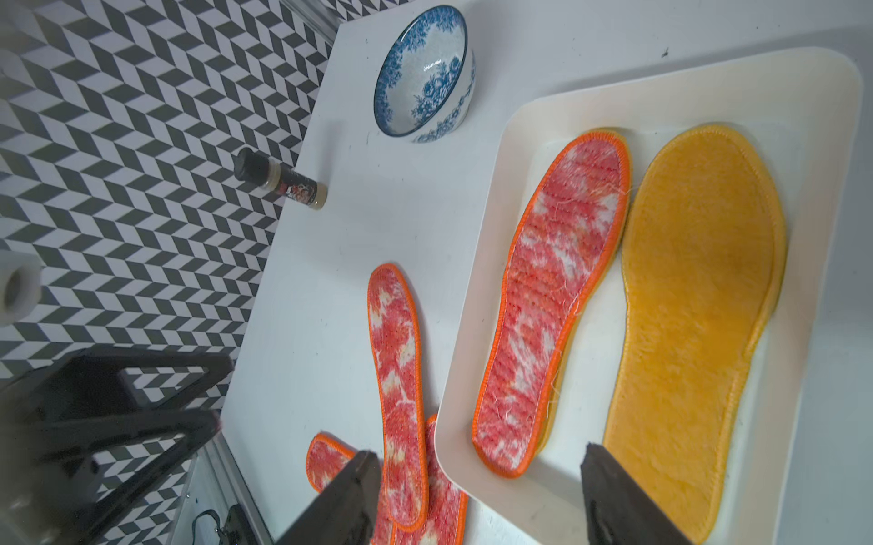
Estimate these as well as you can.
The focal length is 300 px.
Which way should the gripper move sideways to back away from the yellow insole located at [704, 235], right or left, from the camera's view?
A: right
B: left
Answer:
B: left
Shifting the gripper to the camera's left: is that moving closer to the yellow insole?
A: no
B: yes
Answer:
A: no
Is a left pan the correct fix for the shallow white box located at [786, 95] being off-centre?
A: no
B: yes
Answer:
A: no
